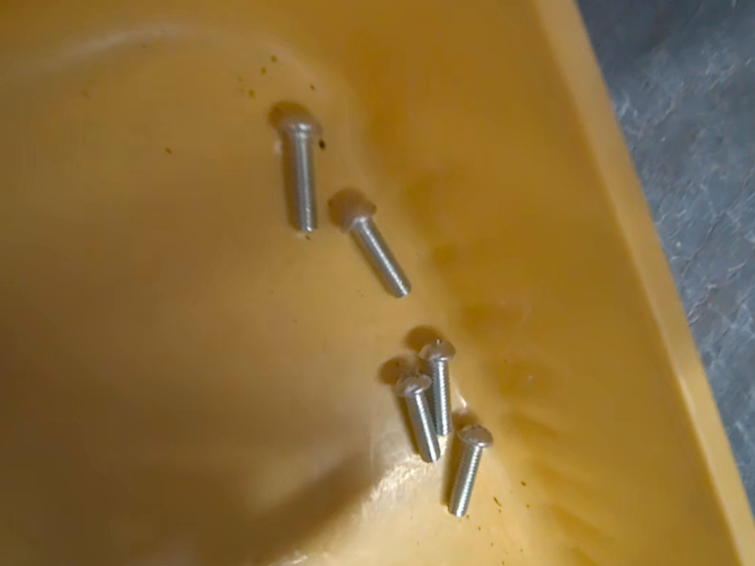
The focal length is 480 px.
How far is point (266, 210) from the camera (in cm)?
11.4
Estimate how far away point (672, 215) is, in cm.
16.3
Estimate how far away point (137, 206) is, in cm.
10.4
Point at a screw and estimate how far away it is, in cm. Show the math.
Location: (475, 438)
Edge pixels: (467, 508), (476, 425)
Span in pixels = √((476 − 467)² + (508 − 425)²) = 83 px
Actual span ≈ 2.2 cm
Distance = focal length × actual span / span in pixels = 480 × 2.2 / 83 = 12.7 cm
